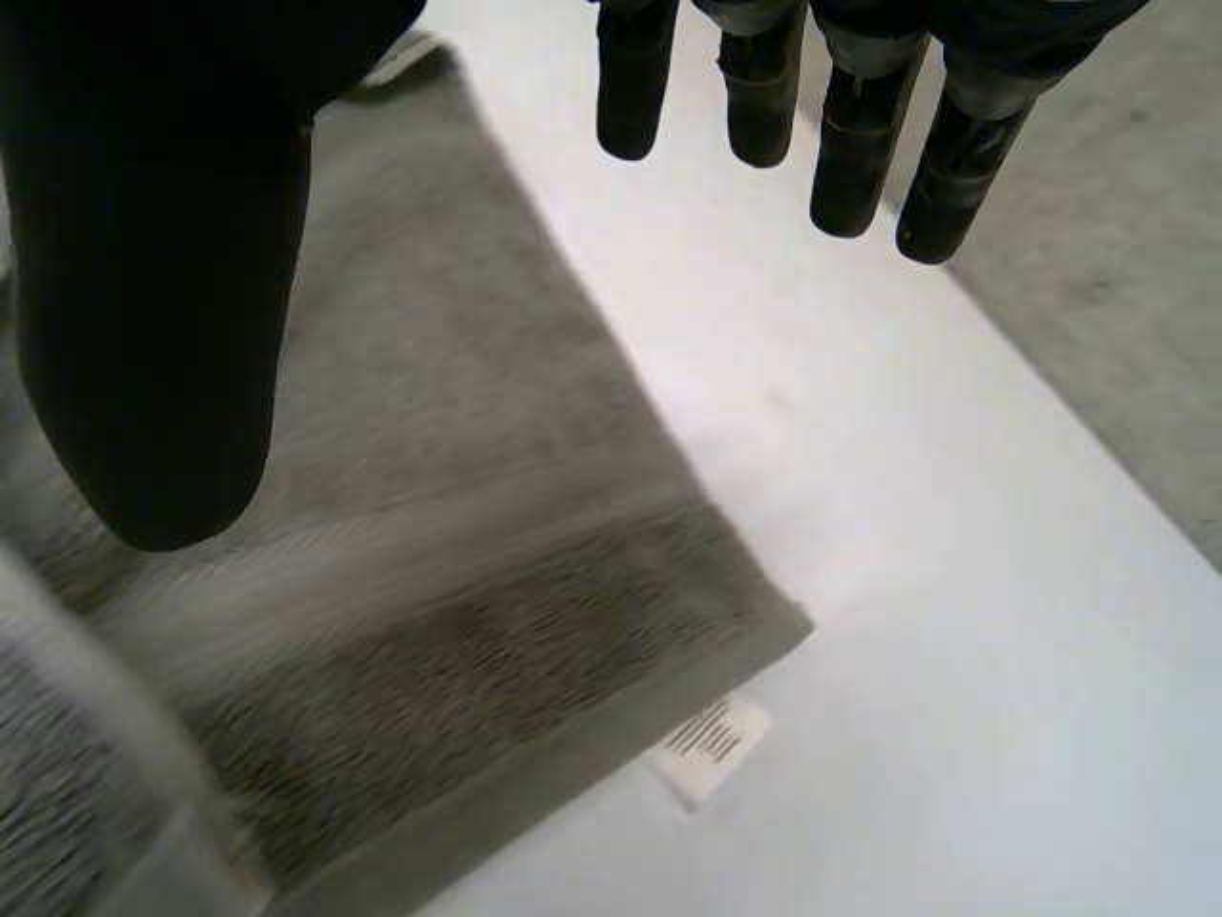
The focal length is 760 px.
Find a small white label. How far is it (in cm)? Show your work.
Position in the image: (701, 753)
Edge pixels: (688, 721), (734, 766)
Span in the image = √((734 − 688)² + (766 − 721)²) = 64 px
Real span ≈ 2.2 cm
Distance from the camera = focal length × real span ÷ span in the image = 760 × 2.2 ÷ 64 = 26.1 cm
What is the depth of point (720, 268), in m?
0.450
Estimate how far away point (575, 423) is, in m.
0.313
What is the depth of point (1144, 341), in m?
0.562
